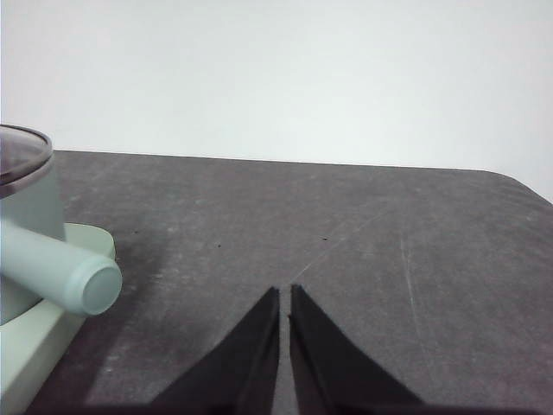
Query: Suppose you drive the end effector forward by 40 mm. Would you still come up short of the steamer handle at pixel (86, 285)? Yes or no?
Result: Yes
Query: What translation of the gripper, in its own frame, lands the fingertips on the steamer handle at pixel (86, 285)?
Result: Left 95 mm, then down 31 mm, then forward 57 mm
